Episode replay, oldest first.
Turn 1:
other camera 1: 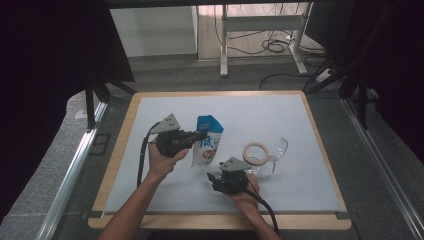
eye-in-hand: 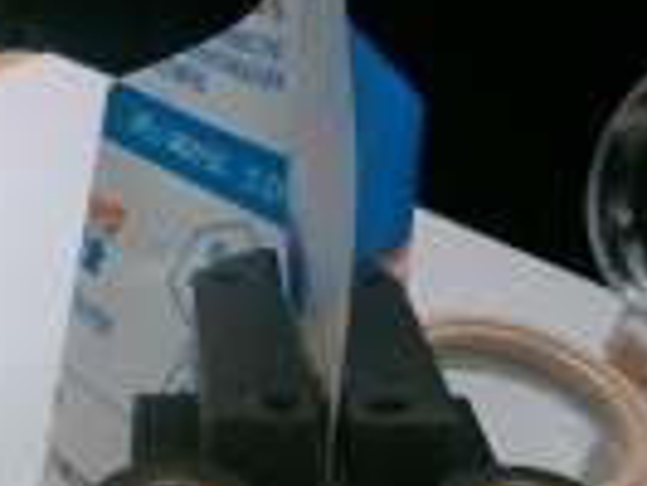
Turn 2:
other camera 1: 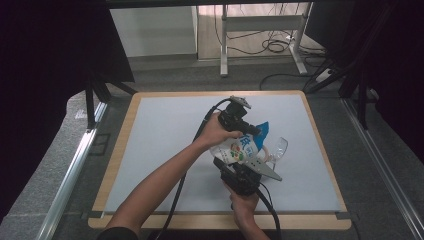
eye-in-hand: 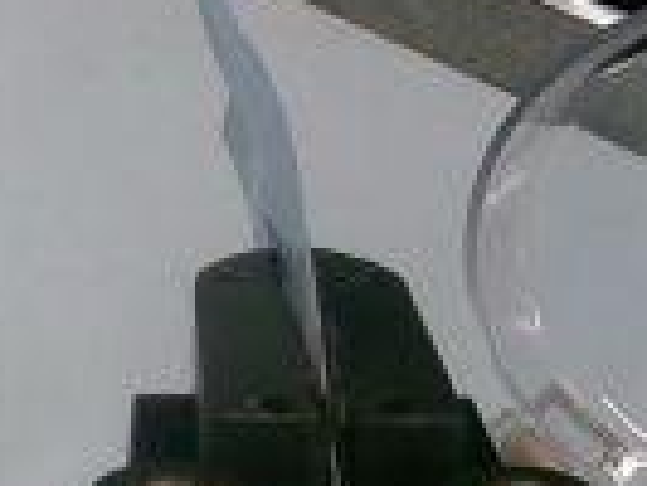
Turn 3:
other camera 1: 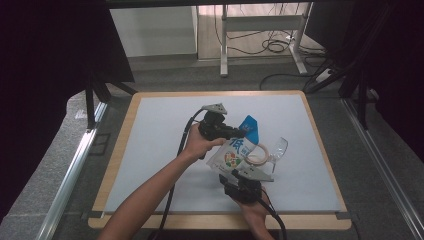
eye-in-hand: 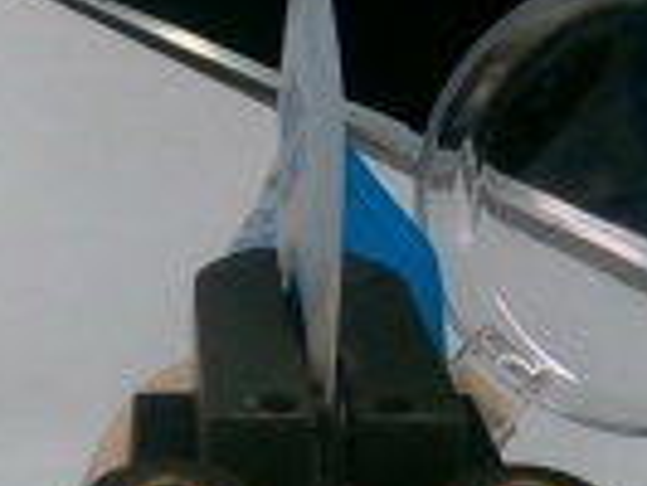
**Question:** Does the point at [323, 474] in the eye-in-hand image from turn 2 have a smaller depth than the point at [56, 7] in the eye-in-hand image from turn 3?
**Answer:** yes

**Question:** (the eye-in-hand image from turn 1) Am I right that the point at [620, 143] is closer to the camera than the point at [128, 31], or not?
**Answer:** yes

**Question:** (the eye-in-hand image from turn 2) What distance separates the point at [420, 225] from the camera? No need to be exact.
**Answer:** 1 foot

